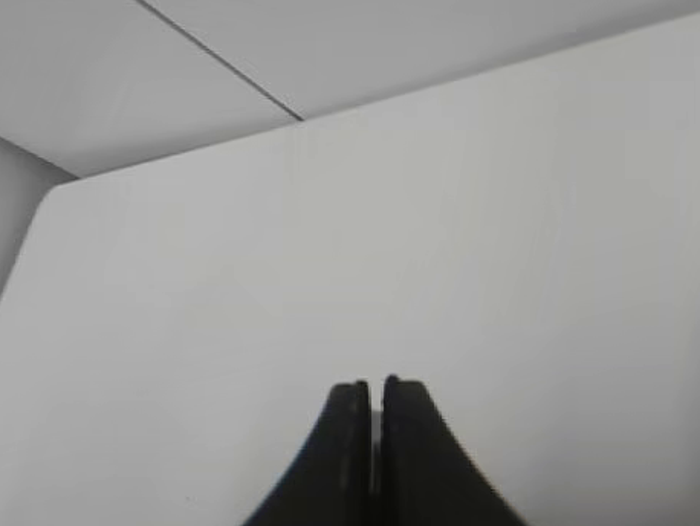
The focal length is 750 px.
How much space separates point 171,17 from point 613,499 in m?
0.331

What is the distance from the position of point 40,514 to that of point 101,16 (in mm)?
327

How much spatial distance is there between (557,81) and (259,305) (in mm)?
204

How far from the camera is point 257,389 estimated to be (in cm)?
40.3

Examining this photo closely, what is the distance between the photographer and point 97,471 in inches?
19.16

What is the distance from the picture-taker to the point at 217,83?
480 millimetres

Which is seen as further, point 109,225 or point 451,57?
point 109,225

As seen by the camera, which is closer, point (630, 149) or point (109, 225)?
point (630, 149)

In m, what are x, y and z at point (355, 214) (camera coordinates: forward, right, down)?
(0.402, 0.003, -0.026)

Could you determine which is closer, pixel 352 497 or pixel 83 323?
pixel 352 497

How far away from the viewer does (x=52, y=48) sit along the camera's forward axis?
0.498m

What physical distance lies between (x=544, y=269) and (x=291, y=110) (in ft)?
0.797

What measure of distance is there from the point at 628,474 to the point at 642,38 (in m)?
0.177

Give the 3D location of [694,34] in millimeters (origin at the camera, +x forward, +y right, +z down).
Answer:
(291, 135, -89)

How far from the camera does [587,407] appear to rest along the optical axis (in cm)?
26.3

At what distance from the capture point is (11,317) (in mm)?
705

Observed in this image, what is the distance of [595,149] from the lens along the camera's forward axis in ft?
0.998

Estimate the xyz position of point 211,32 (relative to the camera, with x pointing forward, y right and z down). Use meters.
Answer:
(0.424, -0.076, -0.128)

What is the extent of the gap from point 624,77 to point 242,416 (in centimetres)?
25.3

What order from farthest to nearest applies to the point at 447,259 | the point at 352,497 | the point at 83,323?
the point at 83,323
the point at 447,259
the point at 352,497

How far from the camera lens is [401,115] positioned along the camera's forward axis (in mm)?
407

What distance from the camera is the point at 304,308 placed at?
15.82 inches

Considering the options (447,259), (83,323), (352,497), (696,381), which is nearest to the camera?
(352,497)
